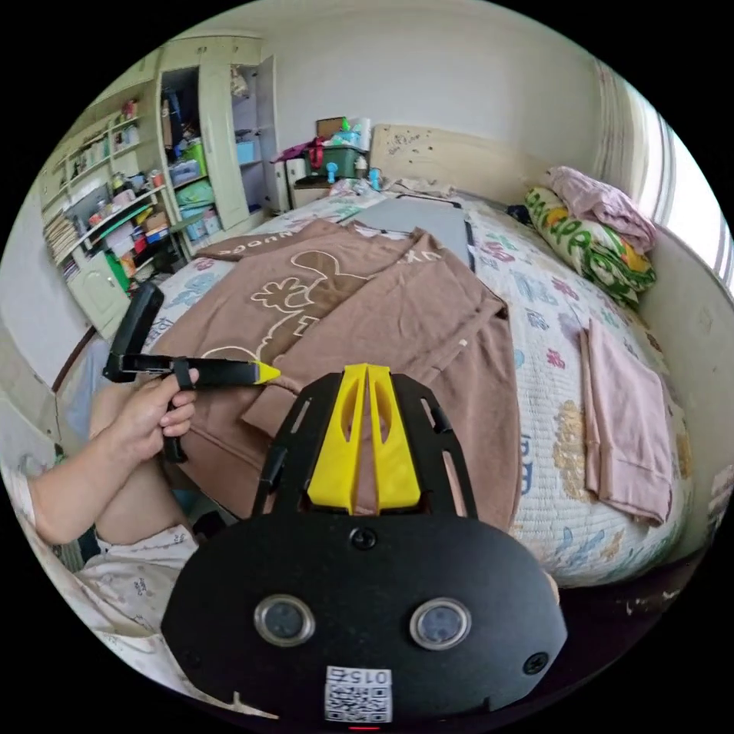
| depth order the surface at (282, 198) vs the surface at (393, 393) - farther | the surface at (282, 198) |
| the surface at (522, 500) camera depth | 193 mm |
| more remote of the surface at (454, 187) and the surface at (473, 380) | the surface at (454, 187) |
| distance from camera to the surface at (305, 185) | 1549 mm |
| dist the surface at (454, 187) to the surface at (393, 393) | 2129 mm |
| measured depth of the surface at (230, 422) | 235 mm |
